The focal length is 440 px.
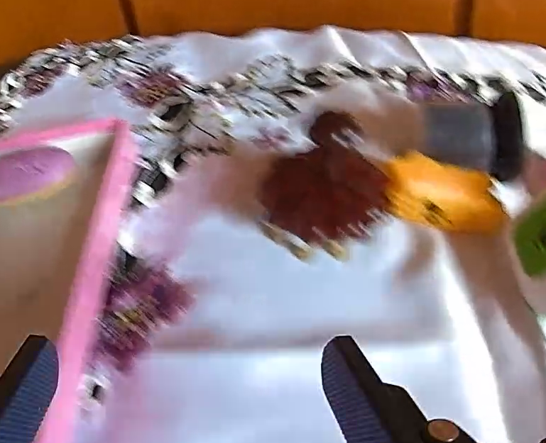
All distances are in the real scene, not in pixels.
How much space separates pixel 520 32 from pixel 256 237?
43.5cm

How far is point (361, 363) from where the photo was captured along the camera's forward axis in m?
0.102

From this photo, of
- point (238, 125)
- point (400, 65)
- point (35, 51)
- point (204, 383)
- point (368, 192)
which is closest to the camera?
point (204, 383)

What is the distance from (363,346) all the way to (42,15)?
0.509 metres

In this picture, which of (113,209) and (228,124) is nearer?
(113,209)

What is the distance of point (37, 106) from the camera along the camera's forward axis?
34.1 centimetres

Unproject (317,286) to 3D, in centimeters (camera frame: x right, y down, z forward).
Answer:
(2.1, 3.0, 20.1)

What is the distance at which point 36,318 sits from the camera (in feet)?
0.616

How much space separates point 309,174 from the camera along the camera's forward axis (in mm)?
201

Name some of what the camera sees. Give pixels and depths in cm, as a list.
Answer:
- cloth (270,436): 15.2 cm

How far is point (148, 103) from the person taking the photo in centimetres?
31.9

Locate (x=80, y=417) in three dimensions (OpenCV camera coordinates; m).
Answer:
(-0.080, 0.086, 0.162)

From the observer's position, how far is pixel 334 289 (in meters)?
0.200

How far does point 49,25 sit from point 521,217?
52.8 centimetres

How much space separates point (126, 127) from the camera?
245mm

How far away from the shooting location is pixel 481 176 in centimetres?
22.3

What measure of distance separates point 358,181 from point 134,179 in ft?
0.466
